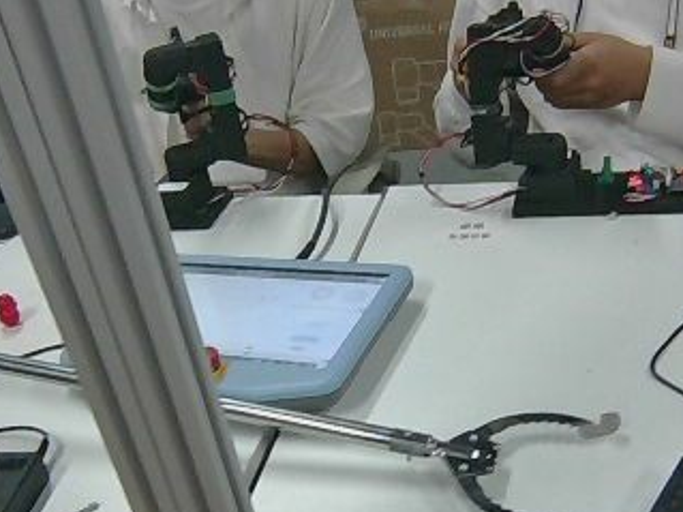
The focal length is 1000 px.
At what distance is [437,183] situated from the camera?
3.990 ft

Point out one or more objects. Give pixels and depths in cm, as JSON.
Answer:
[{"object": "aluminium post", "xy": [88, 251], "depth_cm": 45.1}]

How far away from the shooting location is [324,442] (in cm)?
82.1

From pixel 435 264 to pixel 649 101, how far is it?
15.13 inches

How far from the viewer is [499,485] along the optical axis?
0.744 metres

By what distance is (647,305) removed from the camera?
0.920 meters

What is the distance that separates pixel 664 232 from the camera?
102.4 cm

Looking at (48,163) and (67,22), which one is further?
(48,163)

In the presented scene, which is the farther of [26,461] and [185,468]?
[26,461]

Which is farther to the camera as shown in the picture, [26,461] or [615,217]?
[615,217]

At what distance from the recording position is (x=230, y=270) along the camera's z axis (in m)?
1.040

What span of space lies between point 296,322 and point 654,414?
332 millimetres

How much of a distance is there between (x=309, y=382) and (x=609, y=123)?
0.634 meters

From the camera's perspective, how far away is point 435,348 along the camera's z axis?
91.5 cm

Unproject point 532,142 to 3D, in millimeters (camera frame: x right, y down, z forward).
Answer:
(207, -123, 1091)

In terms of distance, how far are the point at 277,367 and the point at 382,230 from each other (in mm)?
306

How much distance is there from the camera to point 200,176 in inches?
47.95

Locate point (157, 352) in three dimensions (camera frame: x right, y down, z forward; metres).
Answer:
(-0.088, 0.046, 0.476)
